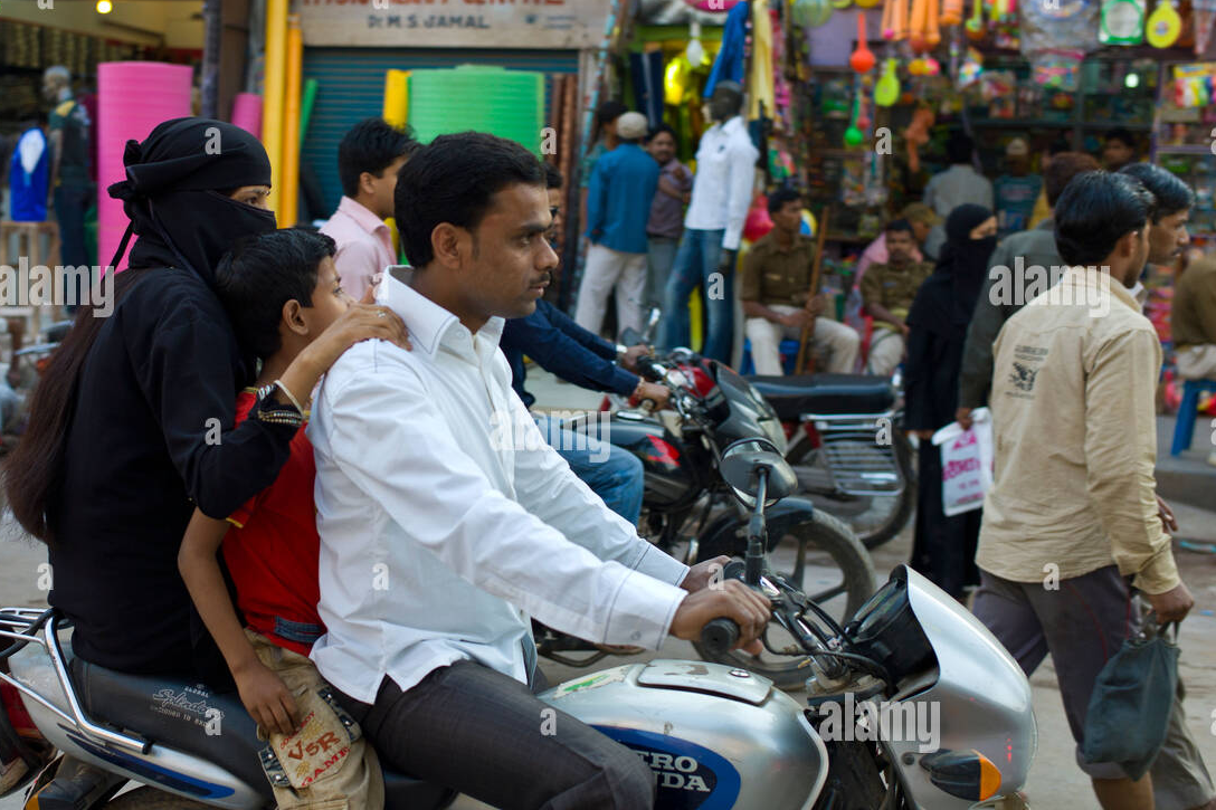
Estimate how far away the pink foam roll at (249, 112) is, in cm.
1157.8
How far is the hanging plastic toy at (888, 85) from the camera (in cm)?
1104.7
